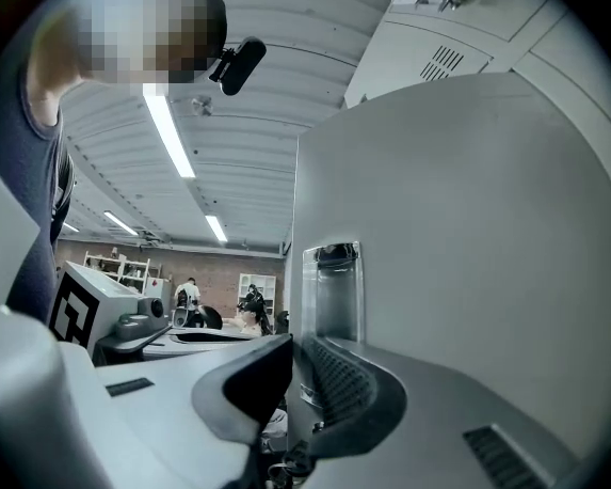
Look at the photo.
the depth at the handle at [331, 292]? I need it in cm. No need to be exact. ~10cm
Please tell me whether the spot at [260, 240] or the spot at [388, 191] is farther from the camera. The spot at [260, 240]
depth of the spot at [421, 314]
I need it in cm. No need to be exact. ~7cm
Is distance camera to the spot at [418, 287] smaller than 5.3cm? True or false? False
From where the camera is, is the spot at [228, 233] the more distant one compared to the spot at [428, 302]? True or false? True
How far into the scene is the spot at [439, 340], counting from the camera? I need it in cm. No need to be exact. ~6cm
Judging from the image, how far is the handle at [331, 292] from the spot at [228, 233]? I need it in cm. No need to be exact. ~435cm
